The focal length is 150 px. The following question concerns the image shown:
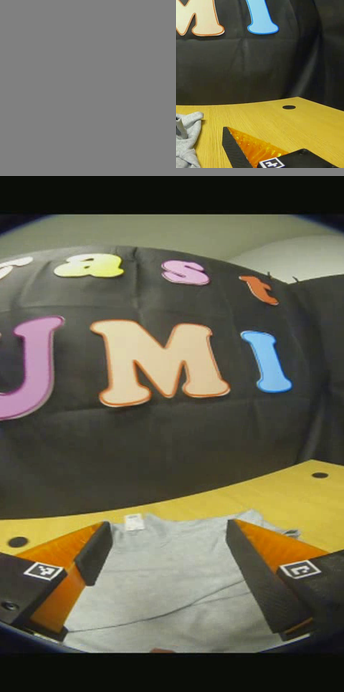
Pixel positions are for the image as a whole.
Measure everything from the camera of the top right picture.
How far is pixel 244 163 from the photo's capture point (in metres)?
0.095

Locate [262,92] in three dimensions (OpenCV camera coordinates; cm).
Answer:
(1.7, 4.8, 76.1)

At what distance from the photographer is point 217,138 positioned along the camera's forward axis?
346 millimetres

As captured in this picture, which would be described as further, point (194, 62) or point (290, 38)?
point (290, 38)

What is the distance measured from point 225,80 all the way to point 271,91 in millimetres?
260

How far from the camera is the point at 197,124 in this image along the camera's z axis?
1.190 ft

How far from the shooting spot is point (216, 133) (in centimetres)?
37.1

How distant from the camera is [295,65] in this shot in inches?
32.41

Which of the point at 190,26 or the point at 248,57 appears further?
the point at 248,57

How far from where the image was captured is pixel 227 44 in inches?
25.49

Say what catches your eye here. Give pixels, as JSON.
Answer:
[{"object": "wooden table", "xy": [304, 125]}]

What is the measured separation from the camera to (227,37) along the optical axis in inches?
25.37

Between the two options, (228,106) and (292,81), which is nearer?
(228,106)

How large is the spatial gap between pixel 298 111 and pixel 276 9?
0.595 m

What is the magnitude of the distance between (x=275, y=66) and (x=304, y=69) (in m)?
0.219

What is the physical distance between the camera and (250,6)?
0.673 m

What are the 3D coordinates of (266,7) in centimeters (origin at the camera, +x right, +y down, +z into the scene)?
(7.7, -44.9, 70.9)

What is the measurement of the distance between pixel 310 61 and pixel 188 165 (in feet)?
2.814
